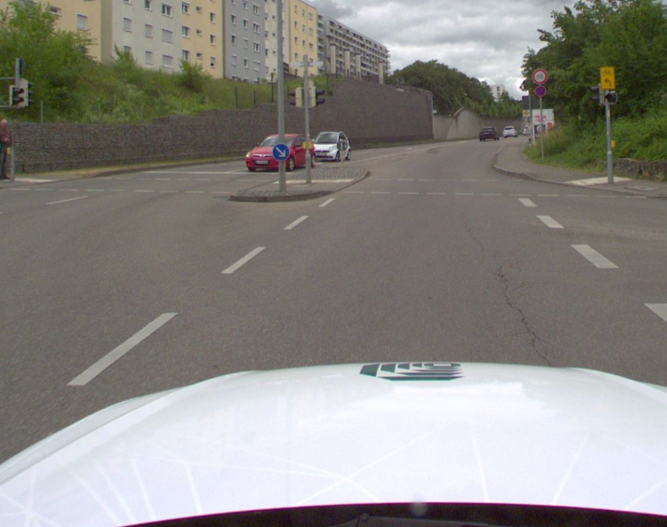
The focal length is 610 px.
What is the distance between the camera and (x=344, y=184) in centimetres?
1701

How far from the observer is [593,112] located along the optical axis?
77.3 feet

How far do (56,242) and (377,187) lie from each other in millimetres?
8825

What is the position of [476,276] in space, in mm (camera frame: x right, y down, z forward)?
(1529, 125, 6539)

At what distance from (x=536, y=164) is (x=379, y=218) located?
13.0 m

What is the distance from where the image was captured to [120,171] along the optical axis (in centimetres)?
2360

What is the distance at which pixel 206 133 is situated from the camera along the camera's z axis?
33872 mm

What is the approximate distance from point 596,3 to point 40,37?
83.6ft

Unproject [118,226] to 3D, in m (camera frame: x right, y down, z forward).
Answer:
(-3.44, -0.66, 10.56)

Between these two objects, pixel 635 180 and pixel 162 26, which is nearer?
pixel 635 180

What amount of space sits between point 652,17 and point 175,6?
178ft

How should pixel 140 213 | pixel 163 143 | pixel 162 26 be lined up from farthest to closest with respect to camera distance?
pixel 162 26, pixel 163 143, pixel 140 213

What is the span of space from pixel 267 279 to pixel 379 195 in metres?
8.15

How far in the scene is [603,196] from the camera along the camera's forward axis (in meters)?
14.0

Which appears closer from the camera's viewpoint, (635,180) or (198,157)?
(635,180)

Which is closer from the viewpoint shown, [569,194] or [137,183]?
[569,194]

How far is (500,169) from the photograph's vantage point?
2187 centimetres

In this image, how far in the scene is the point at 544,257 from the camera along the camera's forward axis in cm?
733

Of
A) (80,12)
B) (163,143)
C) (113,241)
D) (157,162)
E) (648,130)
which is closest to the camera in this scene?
(113,241)

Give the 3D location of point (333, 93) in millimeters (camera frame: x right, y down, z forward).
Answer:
(27, -14638, 52462)

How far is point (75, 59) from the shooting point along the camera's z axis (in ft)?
102

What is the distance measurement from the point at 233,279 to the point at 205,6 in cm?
7000

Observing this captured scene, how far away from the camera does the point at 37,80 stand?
24.9 m
